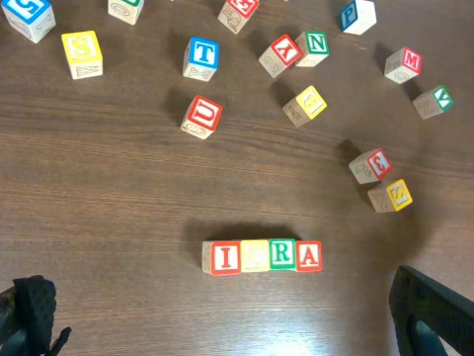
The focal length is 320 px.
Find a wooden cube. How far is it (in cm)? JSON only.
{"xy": [84, 54], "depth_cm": 29.4}
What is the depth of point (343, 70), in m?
0.43
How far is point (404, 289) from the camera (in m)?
0.09
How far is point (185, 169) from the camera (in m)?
0.34
